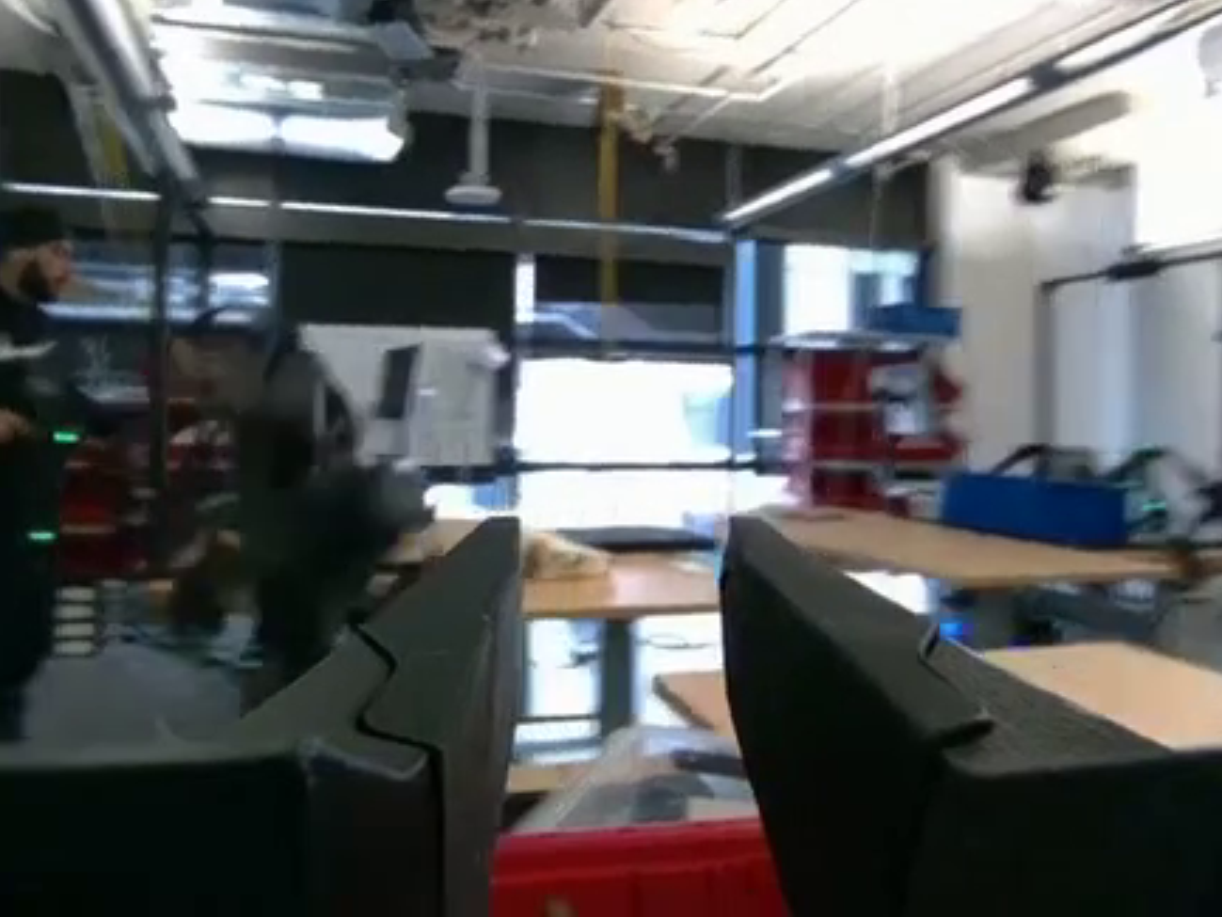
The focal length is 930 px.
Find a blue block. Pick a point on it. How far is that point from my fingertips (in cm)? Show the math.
Where the fingertips would meet: pixel (639, 557), depth ≈ 10.9 cm
Blue block: pixel (1068, 512), depth ≈ 289.3 cm
Forward = object depth - fingertip depth = 289.3 - 10.9 = 278.4 cm
Right of the fingertips ≈ 162.3 cm
Down from the fingertips ≈ 33.4 cm
Total distance = √(forward² + right² + down²) = √(278.4² + 162.3² + 33.4²) = 324.0 cm
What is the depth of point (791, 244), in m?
5.090
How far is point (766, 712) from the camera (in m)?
0.087
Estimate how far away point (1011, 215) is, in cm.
494.9
